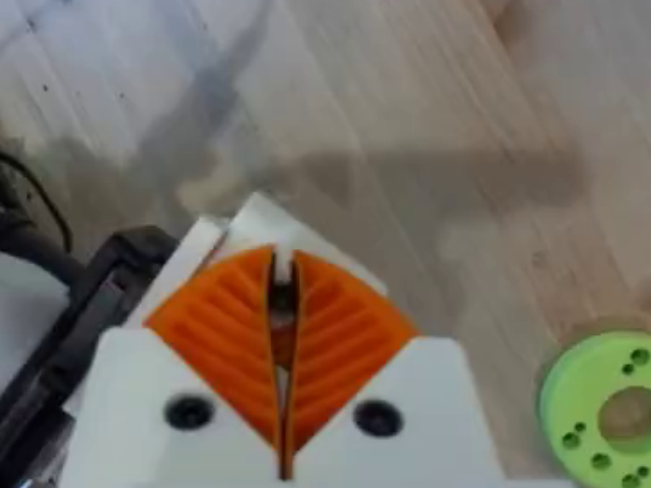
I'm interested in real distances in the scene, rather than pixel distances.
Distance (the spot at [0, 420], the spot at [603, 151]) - 12.6 inches.
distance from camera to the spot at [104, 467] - 4.1 inches.
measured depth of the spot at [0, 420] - 7.2 inches.
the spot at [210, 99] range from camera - 14.6 inches.
